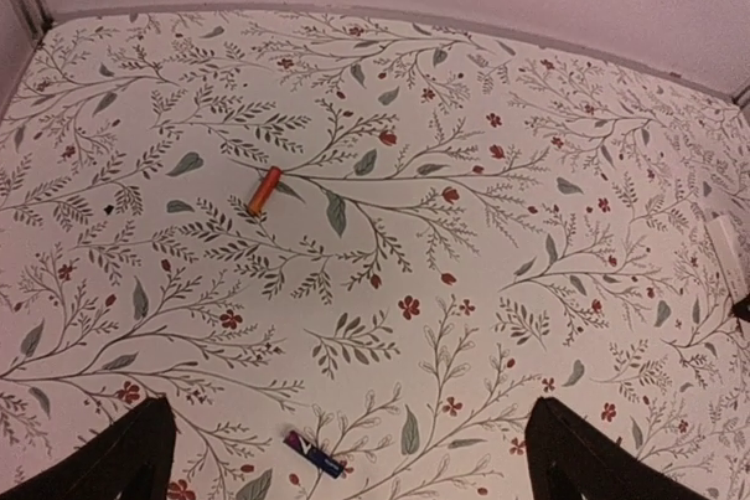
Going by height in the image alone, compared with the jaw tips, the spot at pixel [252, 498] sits lower.
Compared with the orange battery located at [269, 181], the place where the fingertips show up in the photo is lower.
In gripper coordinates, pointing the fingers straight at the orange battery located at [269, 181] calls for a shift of 6.3 centimetres to the left and 2.7 centimetres down.
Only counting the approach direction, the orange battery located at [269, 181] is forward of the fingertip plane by 24.0 centimetres.
